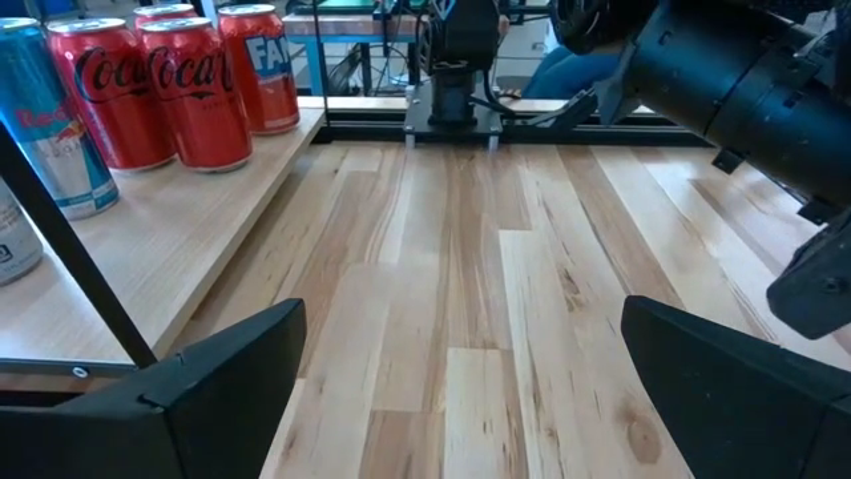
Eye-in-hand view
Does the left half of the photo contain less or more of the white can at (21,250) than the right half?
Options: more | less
more
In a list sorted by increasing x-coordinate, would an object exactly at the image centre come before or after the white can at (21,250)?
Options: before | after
after
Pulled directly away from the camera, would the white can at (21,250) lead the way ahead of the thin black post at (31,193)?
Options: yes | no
yes
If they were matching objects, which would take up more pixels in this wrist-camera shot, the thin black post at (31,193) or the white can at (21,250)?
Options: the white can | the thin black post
the thin black post
